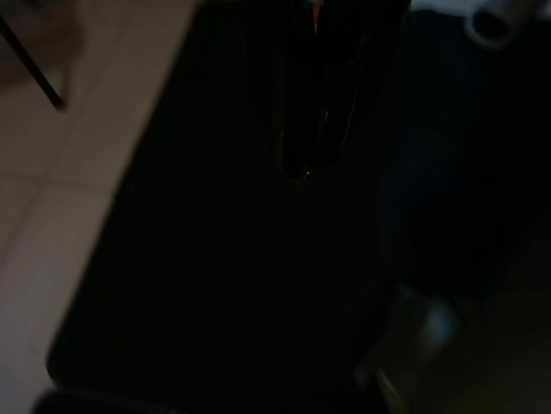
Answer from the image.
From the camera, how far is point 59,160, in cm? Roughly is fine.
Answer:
Its depth is about 75 cm.
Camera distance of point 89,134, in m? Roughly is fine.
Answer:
The depth is 0.75 m.
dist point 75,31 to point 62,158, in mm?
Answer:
I get 336 mm.
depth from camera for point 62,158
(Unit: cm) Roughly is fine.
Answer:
The depth is 75 cm.
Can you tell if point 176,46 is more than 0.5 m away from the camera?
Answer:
Yes
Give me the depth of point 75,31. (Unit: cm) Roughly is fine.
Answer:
About 83 cm from the camera.
